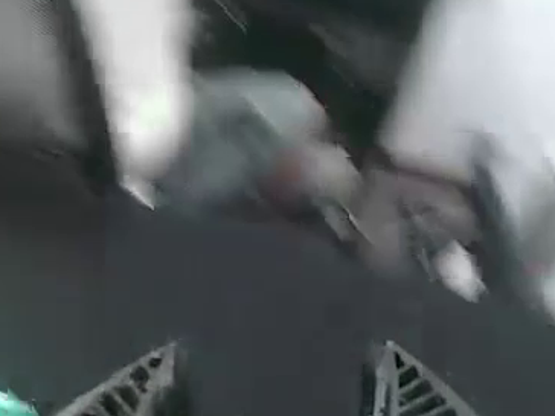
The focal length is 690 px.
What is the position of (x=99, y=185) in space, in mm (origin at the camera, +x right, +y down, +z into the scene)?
(-144, -19, 556)

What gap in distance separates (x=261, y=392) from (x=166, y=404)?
12.44 inches

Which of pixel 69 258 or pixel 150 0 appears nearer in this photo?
pixel 69 258

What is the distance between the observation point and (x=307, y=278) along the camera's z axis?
509 mm

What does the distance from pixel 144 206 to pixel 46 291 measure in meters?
0.11

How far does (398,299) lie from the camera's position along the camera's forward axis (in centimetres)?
50.8

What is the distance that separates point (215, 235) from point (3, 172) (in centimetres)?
18.1

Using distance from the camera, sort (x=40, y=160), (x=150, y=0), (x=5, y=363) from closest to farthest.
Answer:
(x=5, y=363) → (x=40, y=160) → (x=150, y=0)

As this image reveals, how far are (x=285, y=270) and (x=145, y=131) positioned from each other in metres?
0.44

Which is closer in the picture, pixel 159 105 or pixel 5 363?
pixel 5 363

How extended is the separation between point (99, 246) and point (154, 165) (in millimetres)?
392

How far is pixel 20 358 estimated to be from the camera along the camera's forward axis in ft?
1.37

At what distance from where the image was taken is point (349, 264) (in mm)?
528

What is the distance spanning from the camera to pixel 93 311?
1.488ft

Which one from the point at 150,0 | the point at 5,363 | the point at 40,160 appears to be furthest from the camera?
the point at 150,0

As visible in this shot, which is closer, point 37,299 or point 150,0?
point 37,299

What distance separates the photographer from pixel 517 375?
47.2 cm

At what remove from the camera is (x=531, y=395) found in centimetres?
46.1

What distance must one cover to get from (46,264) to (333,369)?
0.21 metres

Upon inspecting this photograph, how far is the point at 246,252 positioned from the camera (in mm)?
520

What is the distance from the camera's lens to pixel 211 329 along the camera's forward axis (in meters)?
0.46

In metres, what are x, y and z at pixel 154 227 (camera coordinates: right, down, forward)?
(-0.094, 0.015, 0.526)

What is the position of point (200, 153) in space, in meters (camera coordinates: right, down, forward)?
(-0.104, -0.074, 0.934)
